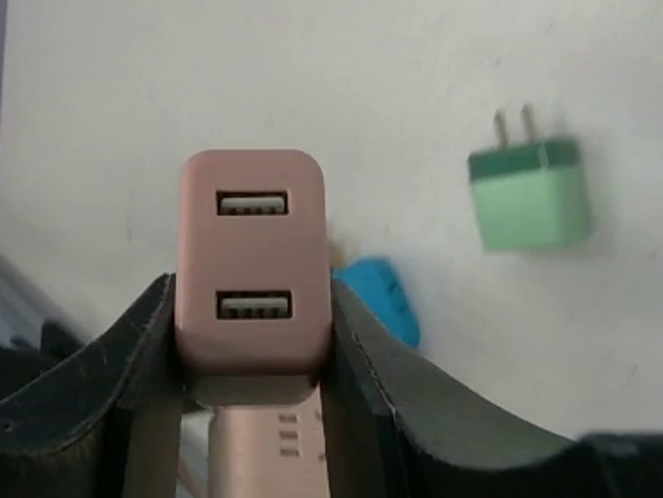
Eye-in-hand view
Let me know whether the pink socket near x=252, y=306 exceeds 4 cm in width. no
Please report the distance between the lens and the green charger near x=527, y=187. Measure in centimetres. ~29.1 cm
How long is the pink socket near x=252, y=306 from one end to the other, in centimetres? ~4.3 cm
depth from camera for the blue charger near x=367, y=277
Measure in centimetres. ~37.1 cm
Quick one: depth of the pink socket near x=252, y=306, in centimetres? ~11.5 cm
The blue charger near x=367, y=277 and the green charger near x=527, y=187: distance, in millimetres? ~106 mm
